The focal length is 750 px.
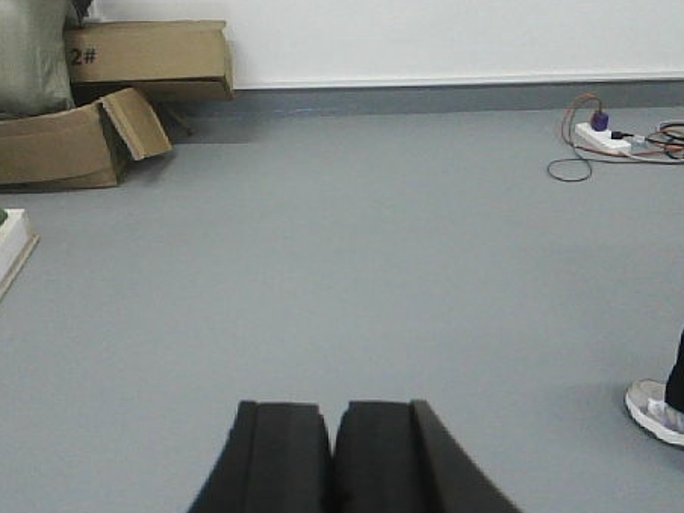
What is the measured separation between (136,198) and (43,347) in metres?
0.70

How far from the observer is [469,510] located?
97 millimetres

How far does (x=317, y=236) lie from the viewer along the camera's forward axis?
6.541 ft

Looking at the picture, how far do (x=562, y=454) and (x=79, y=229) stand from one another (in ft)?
4.55

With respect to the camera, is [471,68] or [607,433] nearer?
[607,433]

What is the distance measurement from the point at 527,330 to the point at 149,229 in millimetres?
1042

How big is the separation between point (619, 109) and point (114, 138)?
1774 millimetres

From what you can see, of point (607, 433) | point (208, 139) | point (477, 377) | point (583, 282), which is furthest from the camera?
point (208, 139)

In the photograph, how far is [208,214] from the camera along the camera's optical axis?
6.929 feet

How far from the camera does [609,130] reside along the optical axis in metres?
2.51

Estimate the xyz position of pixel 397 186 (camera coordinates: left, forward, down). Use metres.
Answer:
(-0.165, 2.238, -0.209)

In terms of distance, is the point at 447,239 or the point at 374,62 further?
the point at 374,62

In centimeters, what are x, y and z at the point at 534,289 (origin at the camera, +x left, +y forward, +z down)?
(-45.2, 176.8, 7.8)

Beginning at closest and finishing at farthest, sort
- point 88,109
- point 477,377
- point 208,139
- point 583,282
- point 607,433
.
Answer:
point 607,433 < point 477,377 < point 583,282 < point 88,109 < point 208,139

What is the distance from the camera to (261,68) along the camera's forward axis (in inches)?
104.62

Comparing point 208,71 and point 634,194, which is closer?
point 634,194

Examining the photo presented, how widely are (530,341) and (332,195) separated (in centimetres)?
81.7

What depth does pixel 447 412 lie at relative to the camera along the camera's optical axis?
1.42 meters

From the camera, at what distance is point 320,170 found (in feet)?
7.71

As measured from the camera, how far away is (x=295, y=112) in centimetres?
273.8

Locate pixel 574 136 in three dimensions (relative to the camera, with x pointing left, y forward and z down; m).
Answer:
(-0.776, 2.524, -0.401)

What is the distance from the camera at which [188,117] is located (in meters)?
2.71

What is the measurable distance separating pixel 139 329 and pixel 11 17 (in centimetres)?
101.5
